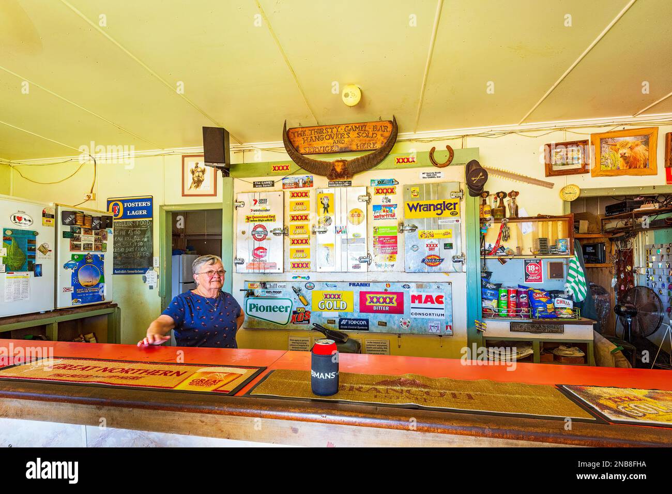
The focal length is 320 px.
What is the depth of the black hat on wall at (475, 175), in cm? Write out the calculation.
Opposite edges: (474, 159), (477, 196)
Physical size ≈ 38.2 cm
Size in the image = √((477 - 474)² + (196 - 159)²) = 37 px
Distance from the camera = focal length × physical size / size in the image = 320 × 38.2 / 37 = 330.4 cm
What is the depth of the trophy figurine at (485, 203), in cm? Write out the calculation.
Opposite edges: (485, 190), (485, 219)
Physical size ≈ 31.8 cm
Size in the image = 219 - 190 = 29 px
Distance from the camera = focal length × physical size / size in the image = 320 × 31.8 / 29 = 350.9 cm
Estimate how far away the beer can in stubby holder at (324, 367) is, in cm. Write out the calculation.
Opposite edges: (325, 339), (324, 396)
Physical size ≈ 19.3 cm
Size in the image = √((325 - 324)² + (396 - 339)²) = 57 px
Distance from the camera = focal length × physical size / size in the image = 320 × 19.3 / 57 = 108.4 cm
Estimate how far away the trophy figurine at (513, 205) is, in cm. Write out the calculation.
Opposite edges: (513, 190), (512, 217)
Physical size ≈ 30.1 cm
Size in the image = √((513 - 512)² + (217 - 190)²) = 27 px
Distance from the camera = focal length × physical size / size in the image = 320 × 30.1 / 27 = 356.7 cm
